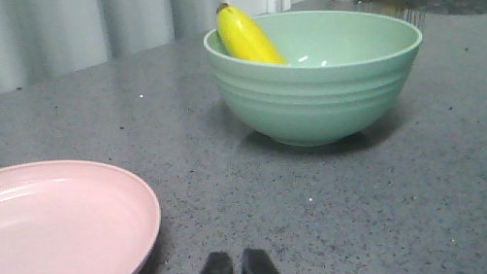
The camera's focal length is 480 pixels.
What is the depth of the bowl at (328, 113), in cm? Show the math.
Physical size ≈ 15.9 cm
Edges: (215, 78), (405, 78)
Apparent size = 405 - 215 = 190 px
Distance = focal length * physical size / apparent size = 480 * 15.9 / 190 = 40.2 cm
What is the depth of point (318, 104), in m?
0.38
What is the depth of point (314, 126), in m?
0.40
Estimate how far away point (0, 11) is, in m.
0.61
